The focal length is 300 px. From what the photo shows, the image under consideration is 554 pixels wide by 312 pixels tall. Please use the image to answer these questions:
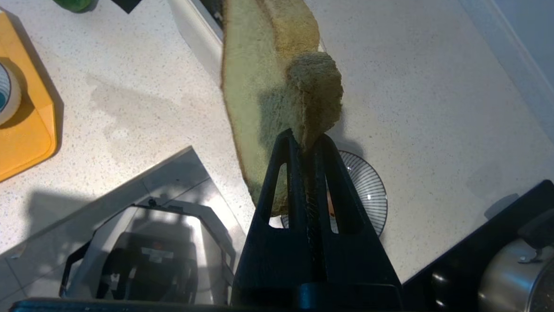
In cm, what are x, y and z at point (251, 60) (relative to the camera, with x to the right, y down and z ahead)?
(-1.2, -4.6, 14.7)

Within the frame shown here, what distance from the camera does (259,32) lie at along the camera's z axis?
0.442ft

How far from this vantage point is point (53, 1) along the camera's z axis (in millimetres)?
517

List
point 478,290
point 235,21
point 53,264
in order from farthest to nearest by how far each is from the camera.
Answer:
point 53,264
point 478,290
point 235,21

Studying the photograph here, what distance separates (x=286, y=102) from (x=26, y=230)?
55.2 centimetres

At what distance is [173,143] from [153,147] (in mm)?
33

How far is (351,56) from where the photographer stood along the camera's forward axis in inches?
22.18

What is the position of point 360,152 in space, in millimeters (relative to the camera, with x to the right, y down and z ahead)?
(149, -6, 544)

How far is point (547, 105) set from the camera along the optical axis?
1.875ft

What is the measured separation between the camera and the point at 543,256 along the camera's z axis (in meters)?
0.446

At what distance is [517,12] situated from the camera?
1.775ft

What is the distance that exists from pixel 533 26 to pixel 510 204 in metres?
0.319

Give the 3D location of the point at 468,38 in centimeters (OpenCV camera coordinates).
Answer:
(37.4, -22.8, 59.4)

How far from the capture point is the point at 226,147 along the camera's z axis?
1.705 ft

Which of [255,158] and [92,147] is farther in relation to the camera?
[92,147]

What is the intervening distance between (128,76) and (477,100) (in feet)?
2.098

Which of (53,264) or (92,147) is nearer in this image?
(92,147)

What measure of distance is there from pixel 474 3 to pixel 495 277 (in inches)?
19.60

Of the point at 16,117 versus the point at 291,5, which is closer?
the point at 291,5

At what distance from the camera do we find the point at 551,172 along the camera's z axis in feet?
1.933

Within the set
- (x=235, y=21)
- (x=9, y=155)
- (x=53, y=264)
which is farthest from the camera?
(x=53, y=264)

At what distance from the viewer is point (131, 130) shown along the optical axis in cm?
50.6

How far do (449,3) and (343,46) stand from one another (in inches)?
9.46
